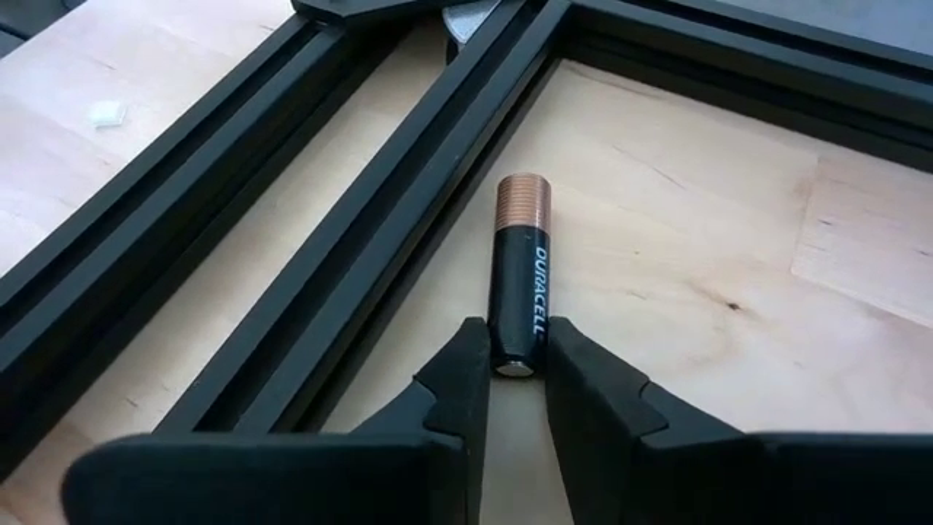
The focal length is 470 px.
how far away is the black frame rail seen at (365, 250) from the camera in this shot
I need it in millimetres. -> 97 millimetres
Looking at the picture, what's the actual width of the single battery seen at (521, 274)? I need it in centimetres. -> 1.2 centimetres
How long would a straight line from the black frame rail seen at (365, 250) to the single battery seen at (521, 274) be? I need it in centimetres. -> 3.3 centimetres
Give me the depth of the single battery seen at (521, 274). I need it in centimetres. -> 9.9 centimetres
